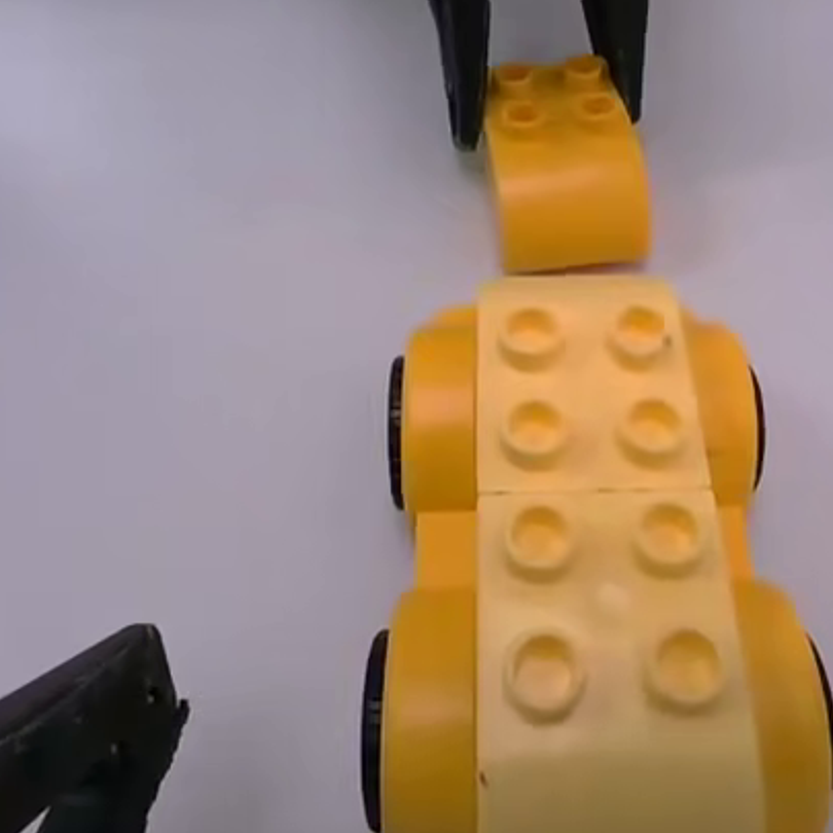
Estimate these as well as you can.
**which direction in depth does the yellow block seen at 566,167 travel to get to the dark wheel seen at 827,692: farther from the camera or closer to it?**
closer

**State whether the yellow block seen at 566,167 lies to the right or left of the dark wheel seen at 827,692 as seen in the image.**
left

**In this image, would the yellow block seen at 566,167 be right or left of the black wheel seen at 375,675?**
right

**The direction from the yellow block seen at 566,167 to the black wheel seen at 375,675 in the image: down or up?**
down

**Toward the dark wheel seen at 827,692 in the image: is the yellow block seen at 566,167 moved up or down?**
down

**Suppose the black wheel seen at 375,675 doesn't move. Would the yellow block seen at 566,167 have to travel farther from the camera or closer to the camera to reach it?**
closer

